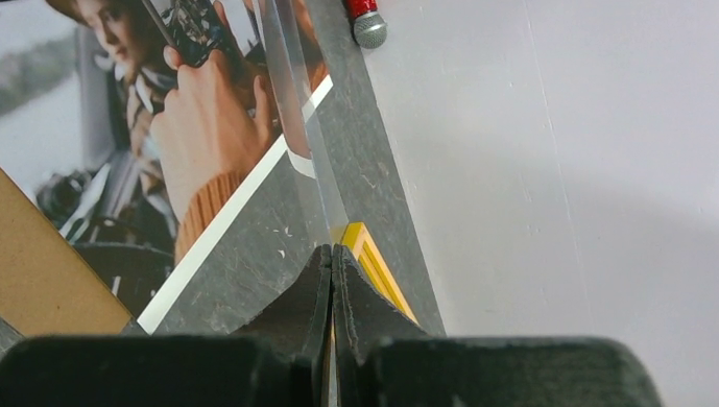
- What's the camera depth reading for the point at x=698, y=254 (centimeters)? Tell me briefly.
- Looks like 65.1 cm.
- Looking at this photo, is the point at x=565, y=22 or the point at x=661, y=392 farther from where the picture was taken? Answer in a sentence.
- That would be the point at x=661, y=392.
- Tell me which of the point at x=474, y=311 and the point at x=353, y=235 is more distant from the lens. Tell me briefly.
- The point at x=474, y=311, I'd say.
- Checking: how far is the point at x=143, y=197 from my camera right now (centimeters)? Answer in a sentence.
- Its depth is about 29.3 cm.
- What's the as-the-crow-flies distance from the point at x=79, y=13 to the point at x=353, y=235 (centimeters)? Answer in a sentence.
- They're about 35.7 cm apart.
